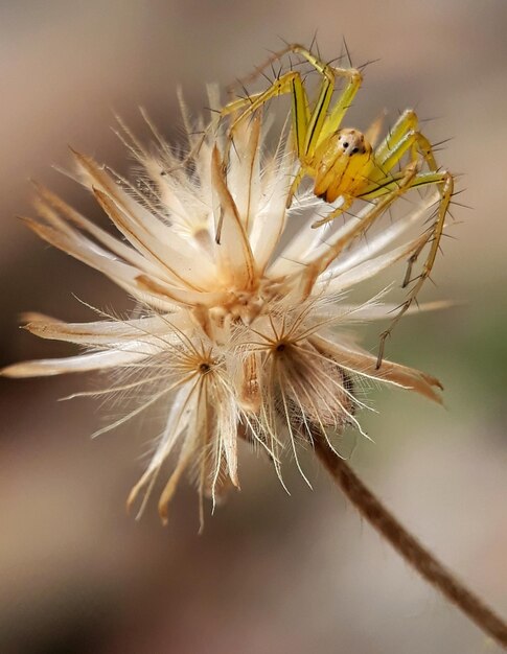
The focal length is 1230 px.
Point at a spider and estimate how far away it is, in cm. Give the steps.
Location: (353, 157)
Endpoints: (269, 60), (435, 257)
Size in pixels = sqrt((435 - 269)**2 + (257 - 60)**2) = 258 px
Actual size ~ 1.0 cm
Depth = focal length * actual size / size in pixels = 1230 * 1.0 / 258 = 4.8 cm
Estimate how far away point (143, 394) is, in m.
0.050
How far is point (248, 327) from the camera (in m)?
0.047
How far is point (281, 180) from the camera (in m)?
0.050
